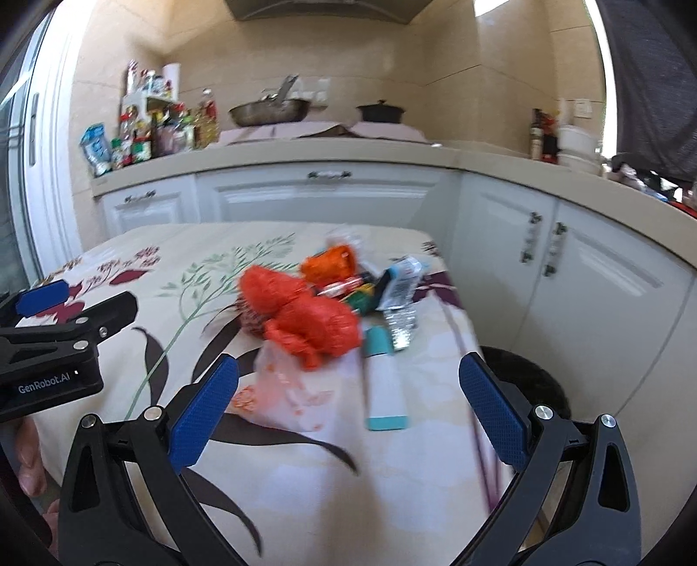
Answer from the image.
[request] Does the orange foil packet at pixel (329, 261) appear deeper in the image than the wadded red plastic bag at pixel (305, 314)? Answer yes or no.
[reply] yes
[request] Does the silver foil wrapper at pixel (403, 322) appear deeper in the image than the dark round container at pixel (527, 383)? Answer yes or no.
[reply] no
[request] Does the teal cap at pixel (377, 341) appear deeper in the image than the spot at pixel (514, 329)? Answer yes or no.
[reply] no
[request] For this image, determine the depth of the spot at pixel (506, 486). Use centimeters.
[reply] In this image, the depth of the spot at pixel (506, 486) is roughly 9.6 centimeters.
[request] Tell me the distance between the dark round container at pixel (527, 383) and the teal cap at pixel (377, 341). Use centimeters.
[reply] The 3D distance between the dark round container at pixel (527, 383) and the teal cap at pixel (377, 341) comes to 40.2 centimeters.
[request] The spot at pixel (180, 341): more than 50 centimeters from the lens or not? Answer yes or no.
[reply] no
